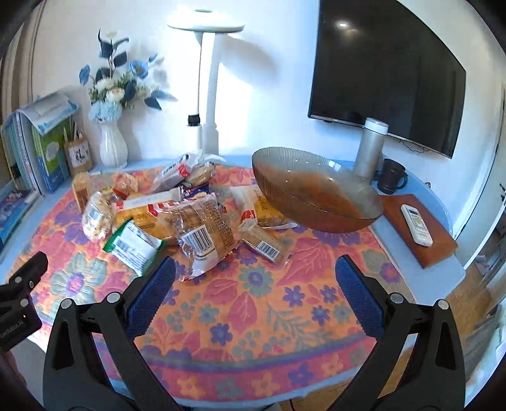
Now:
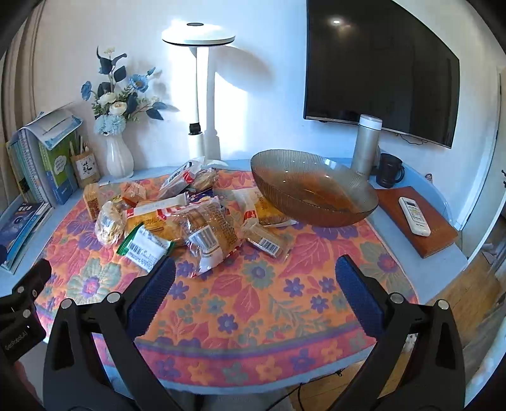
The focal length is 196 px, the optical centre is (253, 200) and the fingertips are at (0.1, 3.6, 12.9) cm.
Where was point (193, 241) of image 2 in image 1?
[186, 241]
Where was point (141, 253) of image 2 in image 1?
[129, 251]
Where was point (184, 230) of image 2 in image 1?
[176, 229]
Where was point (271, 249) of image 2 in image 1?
[270, 254]
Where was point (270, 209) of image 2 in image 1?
[270, 210]
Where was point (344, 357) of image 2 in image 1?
[344, 370]
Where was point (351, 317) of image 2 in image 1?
[353, 330]
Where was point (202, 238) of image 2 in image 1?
[196, 239]
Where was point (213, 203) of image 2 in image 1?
[210, 201]
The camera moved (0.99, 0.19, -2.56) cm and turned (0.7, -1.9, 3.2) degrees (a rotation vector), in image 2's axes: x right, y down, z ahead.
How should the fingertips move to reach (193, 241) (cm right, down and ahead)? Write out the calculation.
Match in image 1: (186, 241)
Lens distortion: small
Corrected for the turn = (186, 241) rotated by (-0.7, 1.9, -3.2) degrees = (195, 247)
Disparity in y = 247 - 241 = 6 px, too small to triangulate
Depth ≈ 25.1 cm
Right of the camera ≈ -8.1 cm
Down from the camera ≈ 5.5 cm
From the fingertips = (right, down, depth) - fingertips = (-8.1, 5.5, 25.1) - (0.1, 3.6, 12.9) = (-8.2, 1.9, 12.2) cm
Would the fingertips close on that exact spot? no
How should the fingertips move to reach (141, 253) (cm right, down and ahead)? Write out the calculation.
Match in image 1: (129, 251)
Lens distortion: too large to triangulate
Depth ≈ 25.2 cm
Right of the camera ≈ -16.7 cm
Down from the camera ≈ 7.9 cm
From the fingertips = (right, down, depth) - fingertips = (-16.7, 7.9, 25.2) - (0.1, 3.6, 12.9) = (-16.8, 4.3, 12.3) cm
Would the fingertips close on that exact spot? no
